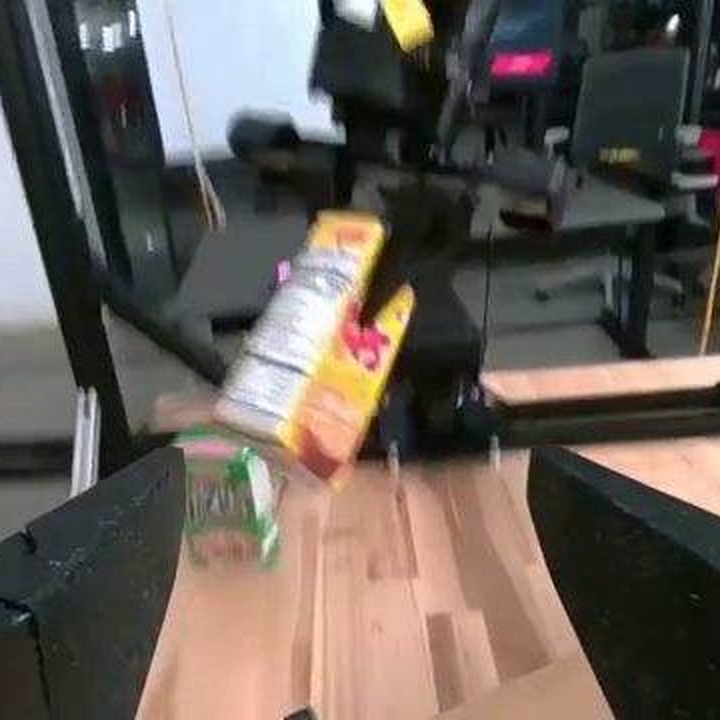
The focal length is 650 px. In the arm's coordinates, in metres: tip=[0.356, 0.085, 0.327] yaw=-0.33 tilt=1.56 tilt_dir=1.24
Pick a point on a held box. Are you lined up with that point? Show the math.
Held box: pixel (311, 381)
Going straight down, the gripper lands: below the image
Error right in the image ≈ -0.012 m
Error up in the image ≈ 0.185 m
Image right, in the arm's axes = (cos(yaw), sin(yaw)) = (cos(-0.33), sin(-0.33)) = (0.946, -0.324)
Image up, in the arm's axes = (-sin(yaw), cos(yaw)) = (0.324, 0.946)
Move = error right · image right + error up · image up = -0.012 · (0.946, -0.324) + 0.185 · (0.324, 0.946) = (0.049, 0.179) m
Goal = tip + move = (0.356, 0.085) + (0.049, 0.179) = (0.405, 0.264) m
Distance to move = √(0.049² + 0.179²) = 0.186 m
Lined up (within 0.02 m)? 0.186 ≥ 0.02, so no
